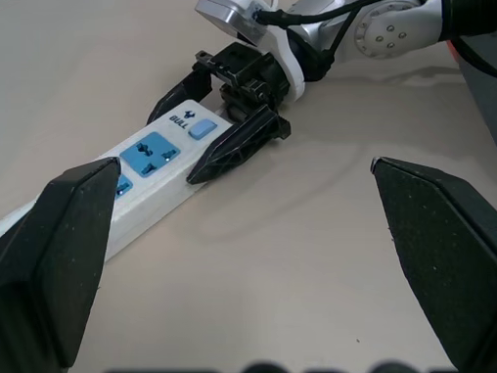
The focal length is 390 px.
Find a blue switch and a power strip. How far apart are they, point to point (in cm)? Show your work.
Blue switch: at (204, 125), depth ≈ 30.4 cm
Power strip: at (159, 155), depth ≈ 29.2 cm
Difference in the image plane ≈ 4.1 cm
Depth difference = 30.4 − 29.2 = 1.2 cm
Total distance = √(difference in the image plane² + depth difference²) = √(4.1² + 1.2²) = 4.3 cm
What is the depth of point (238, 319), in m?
0.233
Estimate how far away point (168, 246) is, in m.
0.274
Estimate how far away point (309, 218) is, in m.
0.274
